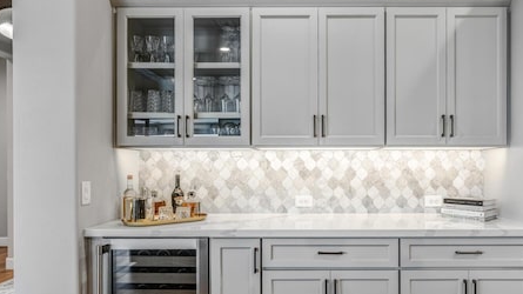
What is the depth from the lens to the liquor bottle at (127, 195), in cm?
276.0
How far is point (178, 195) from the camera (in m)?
3.064
